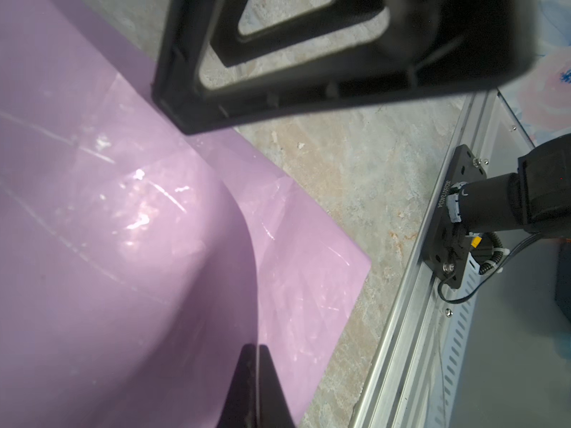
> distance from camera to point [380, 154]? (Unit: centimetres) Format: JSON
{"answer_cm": 31.3}
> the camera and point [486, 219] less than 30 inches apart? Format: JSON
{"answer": true}
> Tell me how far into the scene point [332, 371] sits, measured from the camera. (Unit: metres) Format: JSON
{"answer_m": 0.226}
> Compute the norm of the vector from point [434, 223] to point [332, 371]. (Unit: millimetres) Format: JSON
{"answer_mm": 226}
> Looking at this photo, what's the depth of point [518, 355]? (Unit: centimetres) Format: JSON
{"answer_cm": 38.8}
